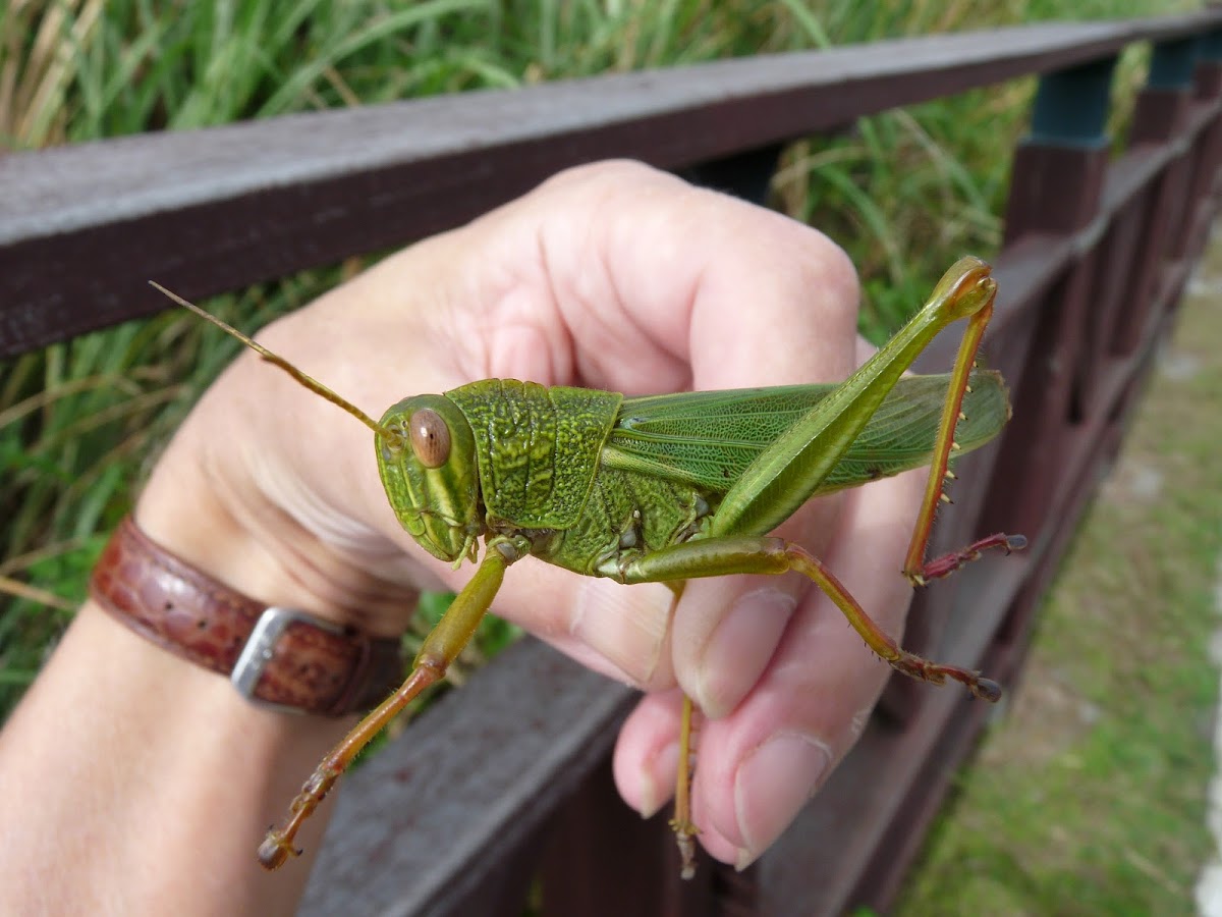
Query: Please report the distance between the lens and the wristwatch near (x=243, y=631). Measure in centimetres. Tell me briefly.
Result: The camera is separated from the wristwatch near (x=243, y=631) by 22.3 cm.
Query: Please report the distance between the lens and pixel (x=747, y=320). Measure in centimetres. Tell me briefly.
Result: The camera is separated from pixel (x=747, y=320) by 20.9 cm.
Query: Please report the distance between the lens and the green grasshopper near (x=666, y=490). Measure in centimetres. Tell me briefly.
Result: The camera is separated from the green grasshopper near (x=666, y=490) by 20.6 cm.
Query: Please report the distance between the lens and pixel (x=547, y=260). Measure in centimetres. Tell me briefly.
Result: The camera is separated from pixel (x=547, y=260) by 23.7 cm.
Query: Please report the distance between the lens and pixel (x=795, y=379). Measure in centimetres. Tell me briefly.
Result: The camera is separated from pixel (x=795, y=379) by 20.7 cm.
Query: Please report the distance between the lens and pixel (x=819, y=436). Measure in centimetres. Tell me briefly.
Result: The camera is separated from pixel (x=819, y=436) by 18.8 cm.
